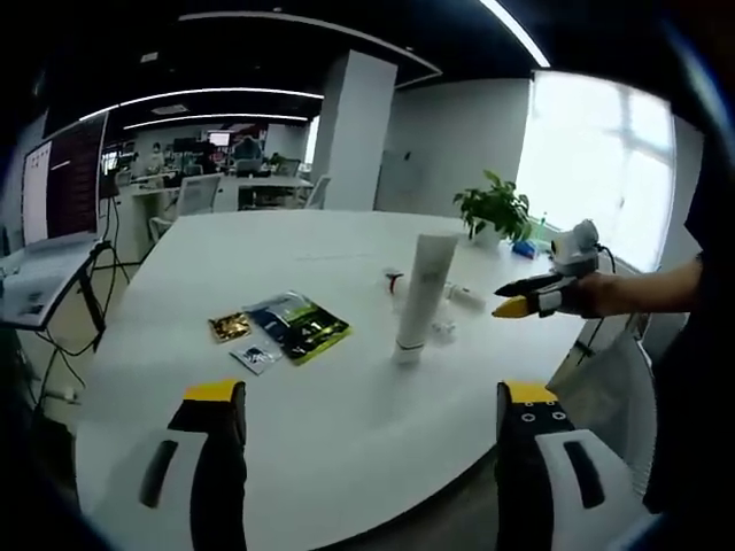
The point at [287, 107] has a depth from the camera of 16.2 ft.
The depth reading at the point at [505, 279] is 2.4 ft.
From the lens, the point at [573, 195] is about 5.5 ft away.
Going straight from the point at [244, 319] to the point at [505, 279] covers 2.5 ft.
